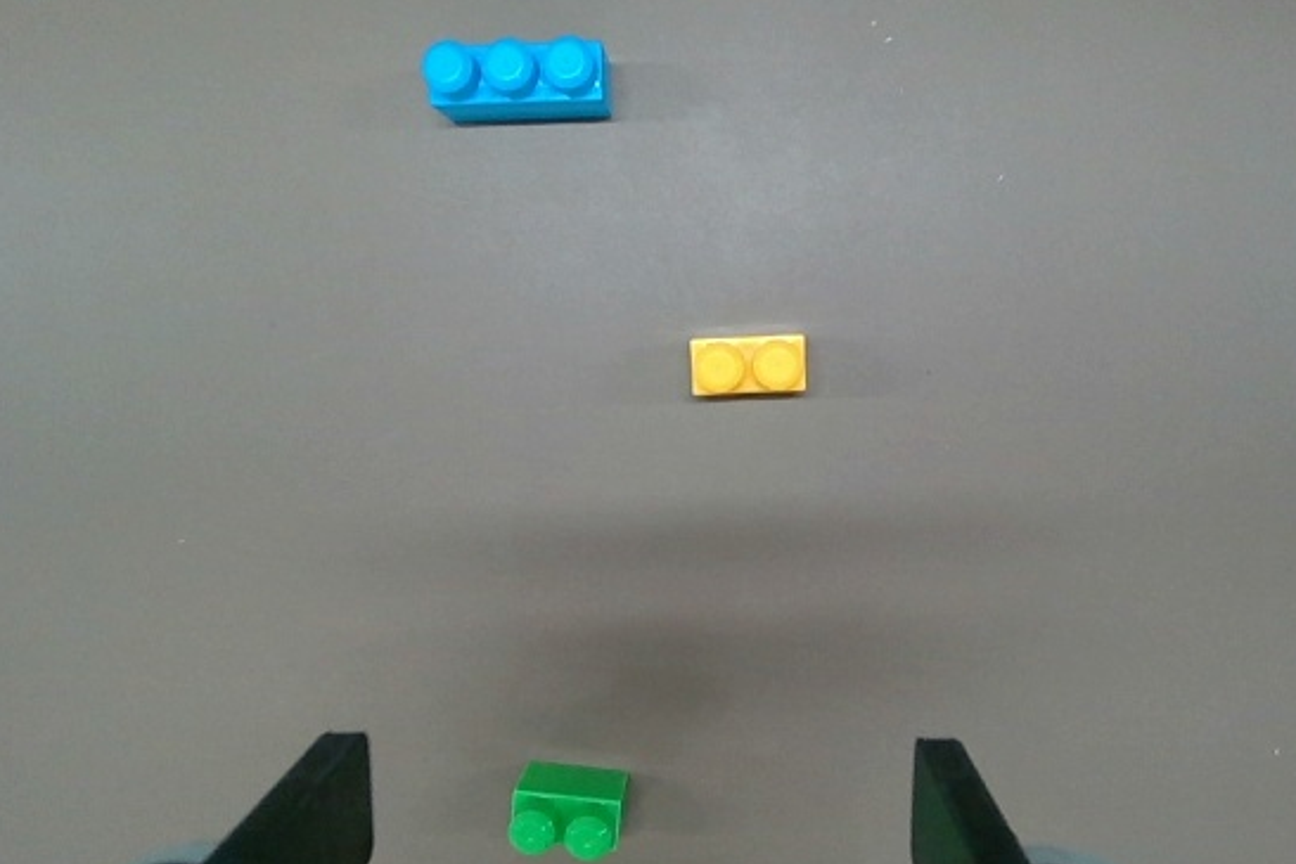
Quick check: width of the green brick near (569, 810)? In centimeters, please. 6.4 centimeters.
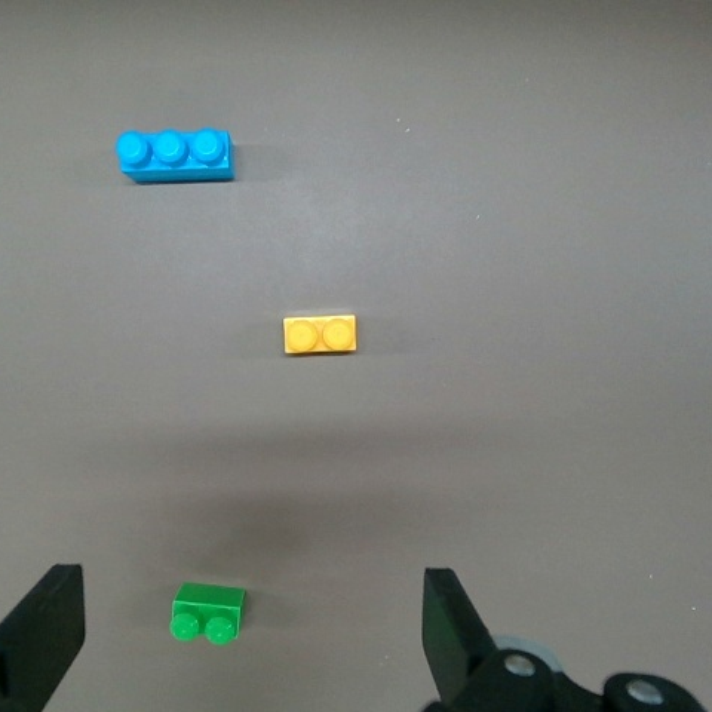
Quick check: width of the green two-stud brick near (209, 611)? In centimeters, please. 6.4 centimeters.
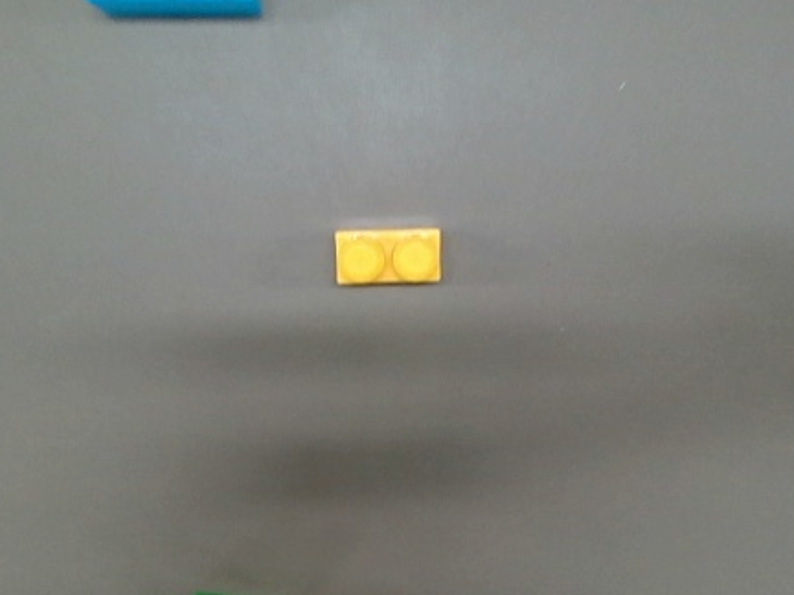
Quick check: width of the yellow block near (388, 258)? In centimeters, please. 3.2 centimeters.
